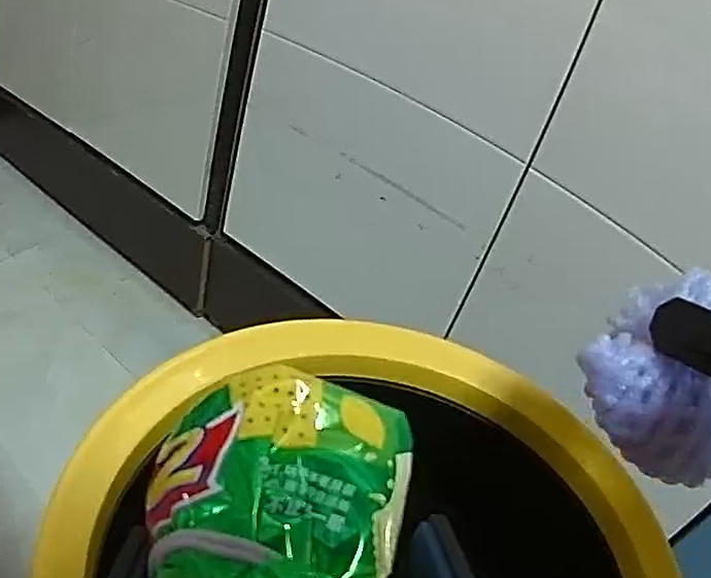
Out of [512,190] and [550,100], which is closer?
[550,100]

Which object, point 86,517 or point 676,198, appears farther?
point 676,198

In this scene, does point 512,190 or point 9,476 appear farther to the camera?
point 9,476

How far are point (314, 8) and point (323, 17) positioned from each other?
0.015 meters

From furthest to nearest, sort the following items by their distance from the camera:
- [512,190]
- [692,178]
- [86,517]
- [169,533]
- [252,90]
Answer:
1. [252,90]
2. [512,190]
3. [692,178]
4. [86,517]
5. [169,533]

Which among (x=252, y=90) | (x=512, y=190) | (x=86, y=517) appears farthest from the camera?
(x=252, y=90)

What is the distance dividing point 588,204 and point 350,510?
539 mm

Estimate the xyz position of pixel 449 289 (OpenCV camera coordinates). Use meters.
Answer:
(0.108, -0.001, 0.721)

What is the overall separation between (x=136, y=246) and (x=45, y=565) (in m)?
0.961

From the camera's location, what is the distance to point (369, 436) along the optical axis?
123mm

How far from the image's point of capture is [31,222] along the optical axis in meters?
1.143

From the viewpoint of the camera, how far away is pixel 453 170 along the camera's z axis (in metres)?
0.659

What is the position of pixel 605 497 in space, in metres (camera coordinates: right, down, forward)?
(0.124, 0.096, 0.279)

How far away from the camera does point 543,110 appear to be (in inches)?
22.60

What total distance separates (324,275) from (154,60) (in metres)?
0.412

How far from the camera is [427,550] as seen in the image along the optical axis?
0.103m

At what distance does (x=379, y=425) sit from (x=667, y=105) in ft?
1.634

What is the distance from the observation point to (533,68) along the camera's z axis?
22.14 inches

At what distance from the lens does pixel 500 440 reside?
31.4cm

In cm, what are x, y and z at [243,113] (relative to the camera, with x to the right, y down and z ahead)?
(-14.1, -23.3, 80.3)

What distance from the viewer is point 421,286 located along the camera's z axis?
0.743 m

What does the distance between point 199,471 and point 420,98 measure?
597 mm

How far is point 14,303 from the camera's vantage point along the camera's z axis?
3.178 feet
